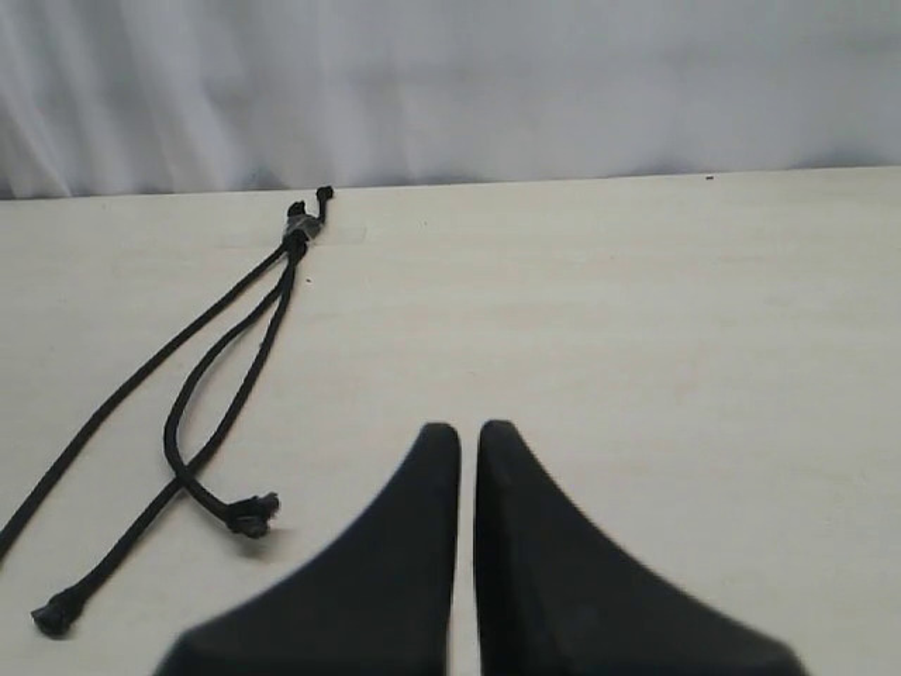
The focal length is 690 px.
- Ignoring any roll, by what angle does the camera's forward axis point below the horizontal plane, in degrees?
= 35
